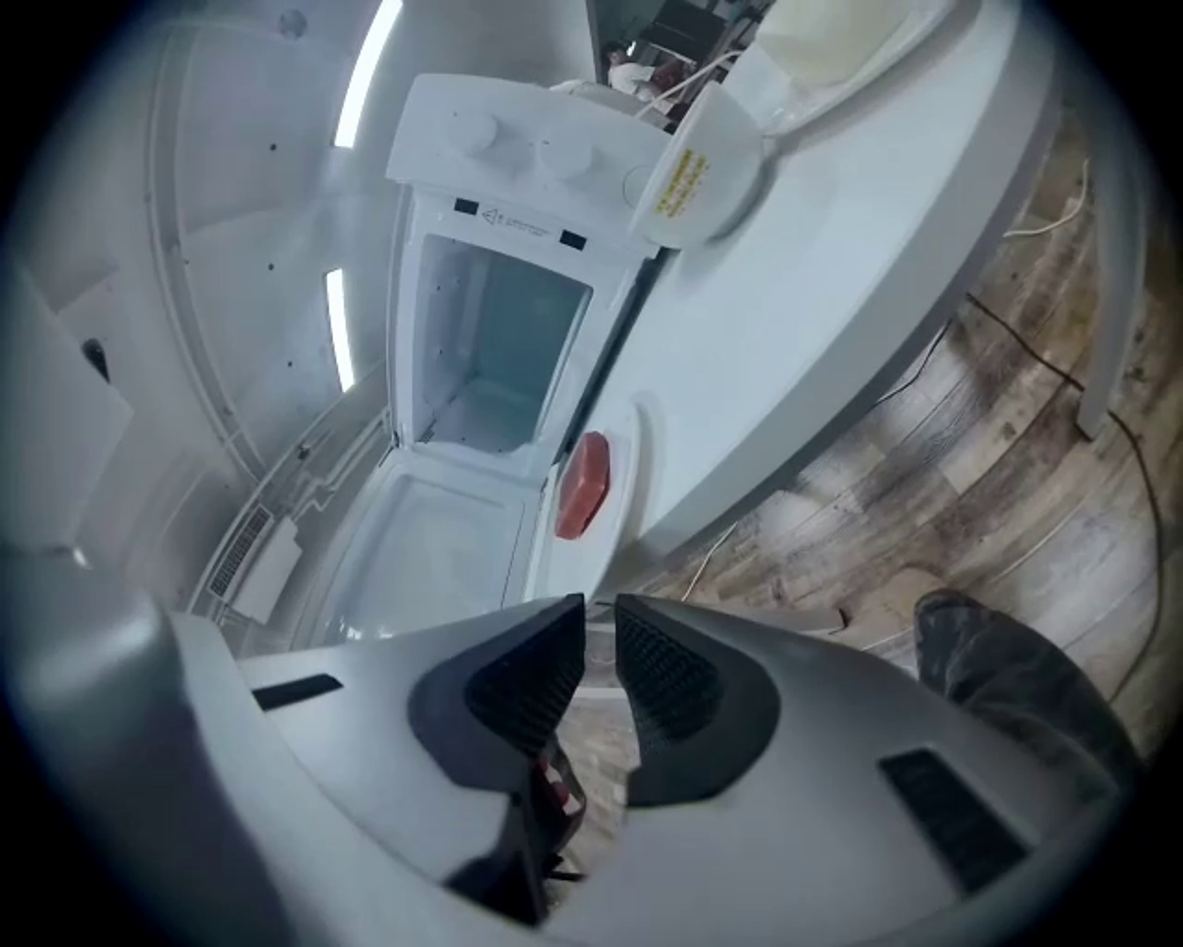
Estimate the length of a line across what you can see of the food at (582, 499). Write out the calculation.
Physical span ≈ 7.5 cm
Edges: (576, 539), (594, 431)
Apparent span = √((594 - 576)² + (539 - 431)²) = 109 px
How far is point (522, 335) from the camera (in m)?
0.492
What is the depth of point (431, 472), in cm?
35.2
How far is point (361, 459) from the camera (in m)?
2.937
